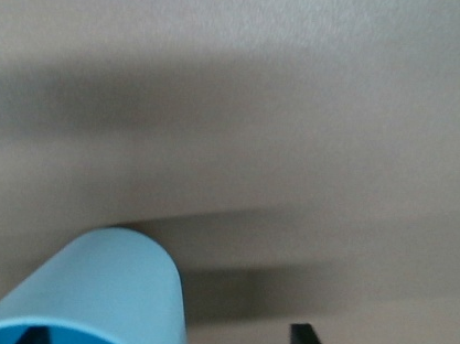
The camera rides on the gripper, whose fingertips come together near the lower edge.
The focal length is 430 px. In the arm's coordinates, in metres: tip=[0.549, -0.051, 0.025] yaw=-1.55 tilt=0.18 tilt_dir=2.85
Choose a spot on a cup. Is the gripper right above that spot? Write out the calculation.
Cup: pixel (110, 291)
Where the gripper would land: (179, 289)
Gap right in the image ≈ -0.015 m
Gap up in the image ≈ 0.031 m
Image right, in the arm's axes = (cos(yaw), sin(yaw)) = (cos(-1.55), sin(-1.55)) = (0.021, -1.000)
Image up, in the arm's axes = (-sin(yaw), cos(yaw)) = (1.000, 0.021)
Move = gap right × image right + gap up × image up = -0.015 × (0.021, -1.000) + 0.031 × (1.000, 0.021) = (0.031, 0.016) m
Goal = tip + move = (0.549, -0.051) + (0.031, 0.016) = (0.580, -0.035) m
Distance to move = √(0.031² + 0.016²) = 0.035 m
Lined up (within 0.02 m)? 0.035 ≥ 0.02, so no
